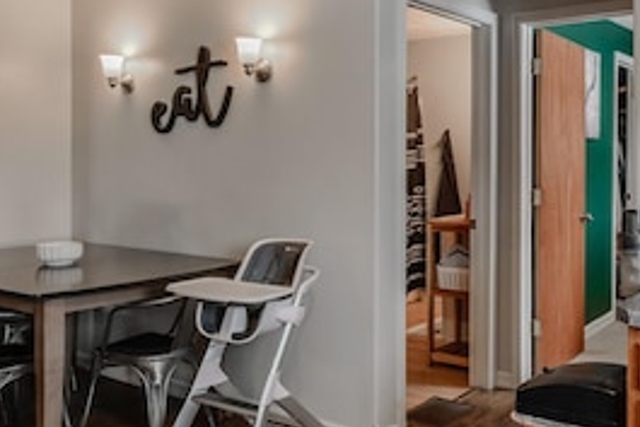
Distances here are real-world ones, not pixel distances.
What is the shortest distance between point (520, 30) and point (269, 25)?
141cm

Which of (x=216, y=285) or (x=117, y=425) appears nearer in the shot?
(x=216, y=285)

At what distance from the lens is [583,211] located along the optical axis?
4.53 m

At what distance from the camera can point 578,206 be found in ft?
14.6

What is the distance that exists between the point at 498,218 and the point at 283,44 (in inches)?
59.7

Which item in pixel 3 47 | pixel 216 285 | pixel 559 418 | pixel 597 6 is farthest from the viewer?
pixel 3 47

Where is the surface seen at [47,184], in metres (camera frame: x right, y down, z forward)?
(-1.67, -0.19, 4.88)

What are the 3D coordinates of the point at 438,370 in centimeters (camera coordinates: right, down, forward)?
(76, 97, 467)

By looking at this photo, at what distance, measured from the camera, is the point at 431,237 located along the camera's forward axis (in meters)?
4.91

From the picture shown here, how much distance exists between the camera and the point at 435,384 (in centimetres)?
437

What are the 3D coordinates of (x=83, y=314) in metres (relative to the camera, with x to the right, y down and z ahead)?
(-1.41, 0.61, 4.79)

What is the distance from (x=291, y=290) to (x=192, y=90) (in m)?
1.57

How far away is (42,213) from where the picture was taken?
16.0 feet

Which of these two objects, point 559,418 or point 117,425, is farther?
point 117,425

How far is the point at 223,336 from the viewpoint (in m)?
3.04

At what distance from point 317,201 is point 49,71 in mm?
2284

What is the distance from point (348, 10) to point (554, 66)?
1493mm

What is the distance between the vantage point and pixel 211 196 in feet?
13.2

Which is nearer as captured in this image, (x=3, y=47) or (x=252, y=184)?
(x=252, y=184)

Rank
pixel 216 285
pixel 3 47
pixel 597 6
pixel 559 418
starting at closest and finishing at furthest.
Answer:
pixel 559 418
pixel 216 285
pixel 597 6
pixel 3 47

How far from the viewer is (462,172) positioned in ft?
21.9

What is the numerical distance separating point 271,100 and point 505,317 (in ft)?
5.82

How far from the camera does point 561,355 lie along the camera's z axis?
435 cm
